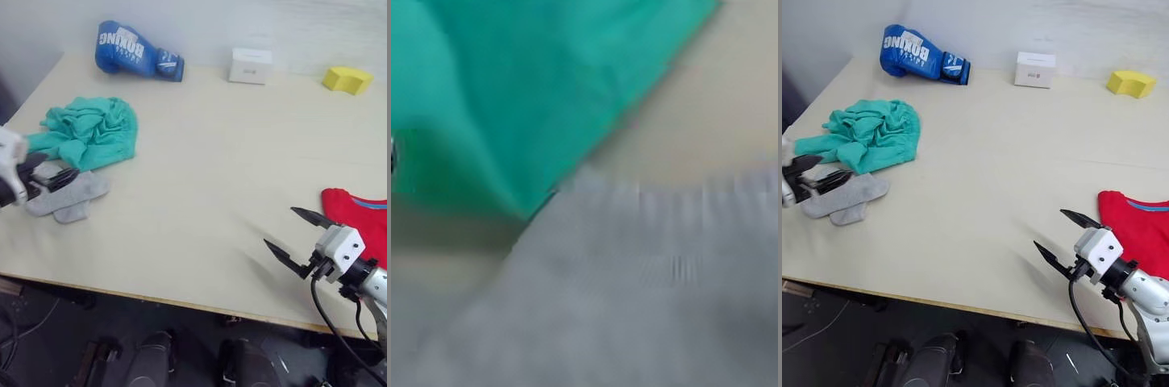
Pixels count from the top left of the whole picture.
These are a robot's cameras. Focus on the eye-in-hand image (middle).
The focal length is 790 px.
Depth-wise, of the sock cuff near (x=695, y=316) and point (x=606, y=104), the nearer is the sock cuff near (x=695, y=316).
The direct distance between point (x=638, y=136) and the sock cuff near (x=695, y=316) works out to 5.0 centimeters.
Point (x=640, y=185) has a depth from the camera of 19.2 centimeters.
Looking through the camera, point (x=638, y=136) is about 20.0 centimeters away.
